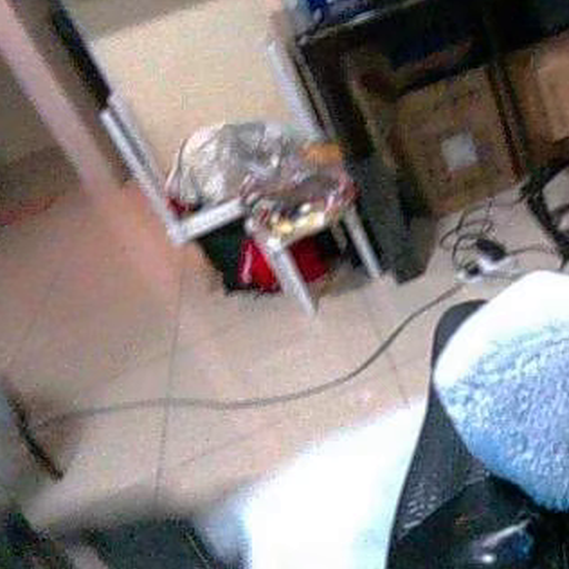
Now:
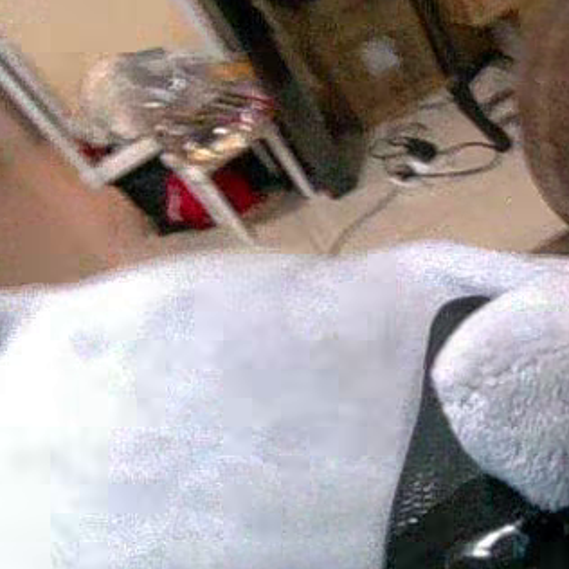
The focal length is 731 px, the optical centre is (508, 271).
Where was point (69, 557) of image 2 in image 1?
out of view
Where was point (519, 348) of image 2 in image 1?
moved
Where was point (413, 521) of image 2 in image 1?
on the gripper
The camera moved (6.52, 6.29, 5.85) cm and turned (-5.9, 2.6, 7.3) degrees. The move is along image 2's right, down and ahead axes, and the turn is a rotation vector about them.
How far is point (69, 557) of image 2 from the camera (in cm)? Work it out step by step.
In image 1: out of view, so can't triangulate
Depth by eye ≈ 9.6 cm
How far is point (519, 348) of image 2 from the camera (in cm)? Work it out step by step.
In image 1: it moved, so can't triangulate
Depth by eye ≈ 6.0 cm
